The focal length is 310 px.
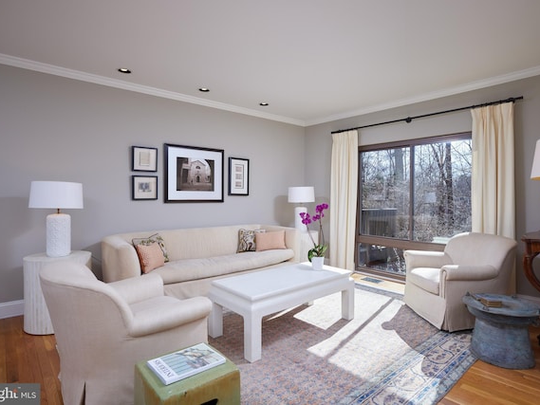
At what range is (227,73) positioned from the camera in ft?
11.4

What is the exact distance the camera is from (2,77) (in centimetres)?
312

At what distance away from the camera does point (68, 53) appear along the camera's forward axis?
301 cm

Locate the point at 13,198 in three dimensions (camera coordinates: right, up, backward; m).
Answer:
(-2.59, 0.04, -3.18)

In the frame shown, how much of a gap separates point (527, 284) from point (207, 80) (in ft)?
14.2

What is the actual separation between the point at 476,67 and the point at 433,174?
1429 mm

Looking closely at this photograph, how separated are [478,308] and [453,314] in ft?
1.62

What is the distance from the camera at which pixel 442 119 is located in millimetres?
4014

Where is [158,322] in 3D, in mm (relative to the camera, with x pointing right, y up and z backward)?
(-625, -674, -1740)

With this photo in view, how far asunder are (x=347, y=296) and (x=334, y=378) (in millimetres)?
1071

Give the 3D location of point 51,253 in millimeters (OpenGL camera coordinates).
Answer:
(-2040, -480, -2939)

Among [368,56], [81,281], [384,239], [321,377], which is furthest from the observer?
[384,239]

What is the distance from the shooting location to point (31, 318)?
277cm

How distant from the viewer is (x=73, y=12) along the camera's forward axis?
2.34 meters

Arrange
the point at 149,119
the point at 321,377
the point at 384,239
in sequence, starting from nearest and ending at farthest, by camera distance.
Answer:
the point at 321,377 < the point at 149,119 < the point at 384,239

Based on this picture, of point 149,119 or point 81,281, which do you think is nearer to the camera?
point 81,281

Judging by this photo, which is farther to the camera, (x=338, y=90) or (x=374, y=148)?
(x=374, y=148)

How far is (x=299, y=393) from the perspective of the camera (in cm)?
192

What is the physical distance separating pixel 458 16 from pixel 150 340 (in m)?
3.11

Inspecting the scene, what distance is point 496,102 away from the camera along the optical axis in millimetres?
3482

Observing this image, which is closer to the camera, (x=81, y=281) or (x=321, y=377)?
(x=81, y=281)

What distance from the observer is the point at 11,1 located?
7.28ft

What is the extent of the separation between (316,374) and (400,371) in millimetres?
598
